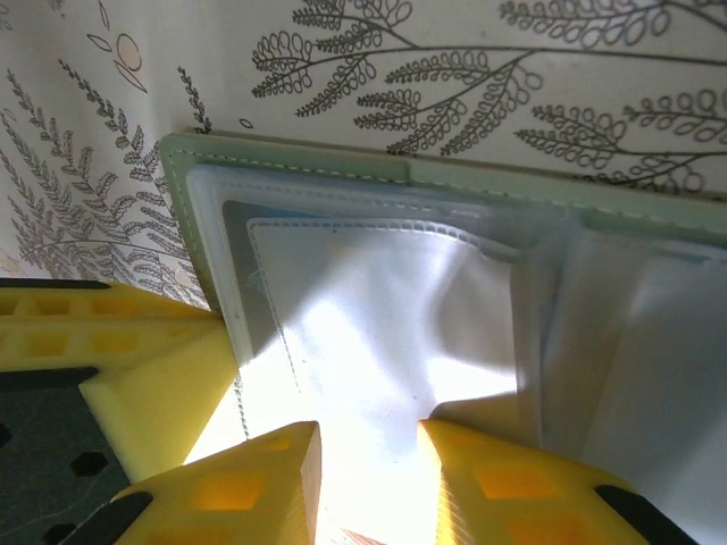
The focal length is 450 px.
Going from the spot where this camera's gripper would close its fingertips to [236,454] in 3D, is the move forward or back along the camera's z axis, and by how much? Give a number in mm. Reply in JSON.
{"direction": "back", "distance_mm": 18}

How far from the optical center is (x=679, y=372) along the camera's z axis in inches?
2.49

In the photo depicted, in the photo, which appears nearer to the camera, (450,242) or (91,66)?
(450,242)

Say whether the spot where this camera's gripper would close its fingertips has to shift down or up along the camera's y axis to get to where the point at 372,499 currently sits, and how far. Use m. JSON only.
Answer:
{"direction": "down", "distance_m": 0.031}

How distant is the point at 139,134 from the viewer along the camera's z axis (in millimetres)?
106

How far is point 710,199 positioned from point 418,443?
2.72 inches

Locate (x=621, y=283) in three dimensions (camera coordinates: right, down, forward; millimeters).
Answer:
(36, 2, 61)

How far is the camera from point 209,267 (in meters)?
0.107

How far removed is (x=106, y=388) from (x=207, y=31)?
6.9 centimetres

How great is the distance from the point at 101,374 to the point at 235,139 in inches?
2.07

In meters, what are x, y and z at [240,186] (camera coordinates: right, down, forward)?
(-0.026, -0.017, 0.090)

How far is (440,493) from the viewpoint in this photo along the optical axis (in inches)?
2.87

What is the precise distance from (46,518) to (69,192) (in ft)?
0.307

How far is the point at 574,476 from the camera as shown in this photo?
6.5cm

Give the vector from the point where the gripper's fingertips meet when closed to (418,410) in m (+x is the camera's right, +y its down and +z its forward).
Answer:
(0.010, -0.006, 0.002)

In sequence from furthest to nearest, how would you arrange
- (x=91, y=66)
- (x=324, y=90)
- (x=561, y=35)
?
(x=91, y=66), (x=324, y=90), (x=561, y=35)

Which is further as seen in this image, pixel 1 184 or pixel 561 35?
pixel 1 184

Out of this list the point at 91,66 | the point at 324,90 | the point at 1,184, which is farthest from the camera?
the point at 1,184

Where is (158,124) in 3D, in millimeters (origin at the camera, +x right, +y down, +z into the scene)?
(-47, -34, 100)

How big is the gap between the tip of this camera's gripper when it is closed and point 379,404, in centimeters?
1.0

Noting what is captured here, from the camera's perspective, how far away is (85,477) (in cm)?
8.7

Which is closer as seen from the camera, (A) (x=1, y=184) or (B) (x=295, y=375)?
(B) (x=295, y=375)

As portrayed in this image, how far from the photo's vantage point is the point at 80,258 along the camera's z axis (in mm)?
155

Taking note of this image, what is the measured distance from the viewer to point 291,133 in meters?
0.083

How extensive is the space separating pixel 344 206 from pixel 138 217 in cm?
7.5

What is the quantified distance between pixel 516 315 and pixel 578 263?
1.3 cm

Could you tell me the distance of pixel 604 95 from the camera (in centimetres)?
5.5
